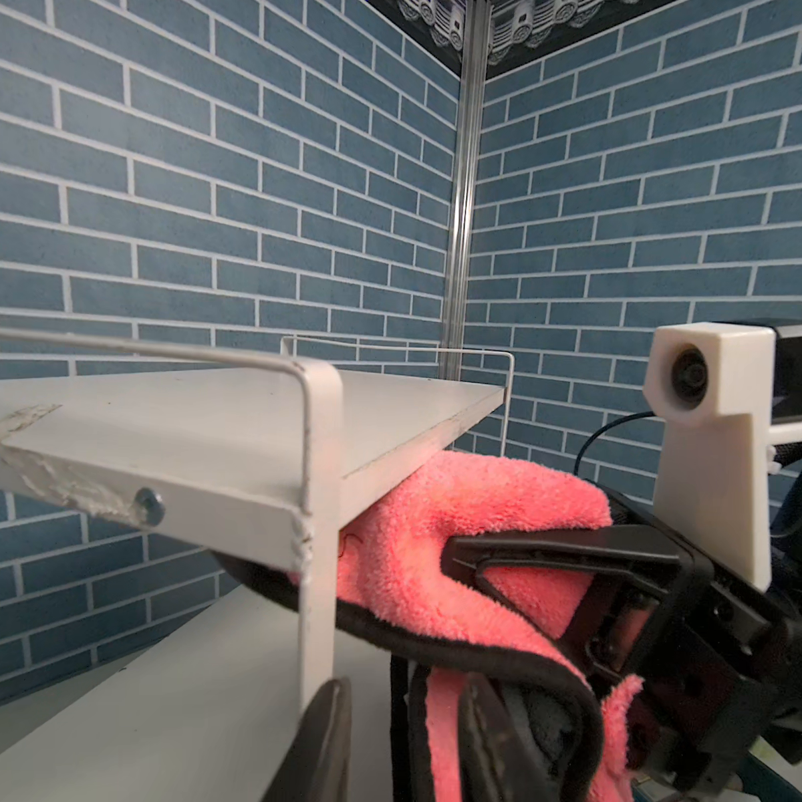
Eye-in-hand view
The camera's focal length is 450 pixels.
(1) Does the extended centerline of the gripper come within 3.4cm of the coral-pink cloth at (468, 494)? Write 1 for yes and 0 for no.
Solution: 1
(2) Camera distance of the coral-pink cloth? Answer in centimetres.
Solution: 13.6cm
